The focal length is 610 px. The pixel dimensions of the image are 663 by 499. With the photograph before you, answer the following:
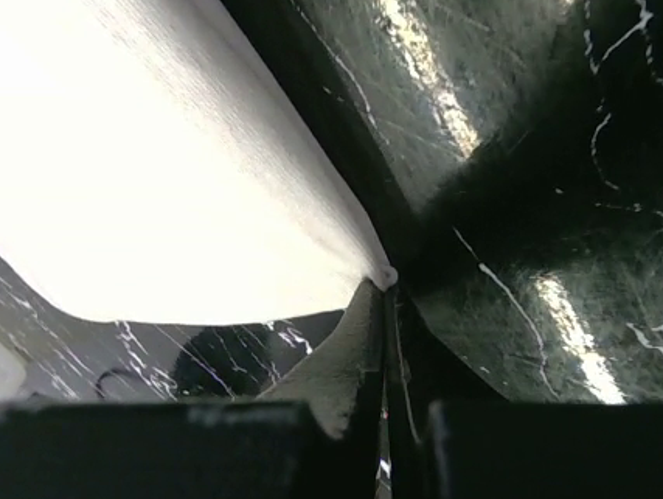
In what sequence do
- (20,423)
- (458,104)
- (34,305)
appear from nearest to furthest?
(20,423) → (458,104) → (34,305)

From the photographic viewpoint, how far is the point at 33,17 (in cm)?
13.9

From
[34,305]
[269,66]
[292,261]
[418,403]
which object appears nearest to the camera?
[418,403]

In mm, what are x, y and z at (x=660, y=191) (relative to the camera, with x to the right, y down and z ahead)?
(52, -9, 91)

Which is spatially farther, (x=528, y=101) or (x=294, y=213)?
(x=294, y=213)

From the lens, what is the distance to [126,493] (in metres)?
0.033

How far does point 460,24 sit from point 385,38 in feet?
0.049

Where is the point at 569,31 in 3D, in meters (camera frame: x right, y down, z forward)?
(0.034, -0.031, 0.083)

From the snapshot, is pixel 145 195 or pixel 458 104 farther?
pixel 145 195

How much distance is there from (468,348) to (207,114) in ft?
0.274

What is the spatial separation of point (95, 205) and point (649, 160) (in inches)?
6.28

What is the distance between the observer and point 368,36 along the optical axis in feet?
0.346

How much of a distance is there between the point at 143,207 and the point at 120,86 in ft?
0.146

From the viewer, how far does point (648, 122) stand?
0.084 metres

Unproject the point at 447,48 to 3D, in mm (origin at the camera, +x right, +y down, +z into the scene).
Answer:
(19, -33, 97)

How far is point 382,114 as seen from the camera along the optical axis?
4.57 inches

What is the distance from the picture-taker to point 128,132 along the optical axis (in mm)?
150

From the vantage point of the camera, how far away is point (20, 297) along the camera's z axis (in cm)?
42.1

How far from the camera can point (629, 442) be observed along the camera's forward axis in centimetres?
3.2

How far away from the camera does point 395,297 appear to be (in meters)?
0.132

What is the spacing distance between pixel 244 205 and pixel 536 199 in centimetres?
6.9

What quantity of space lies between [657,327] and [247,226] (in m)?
0.093

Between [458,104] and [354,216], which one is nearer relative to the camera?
[458,104]
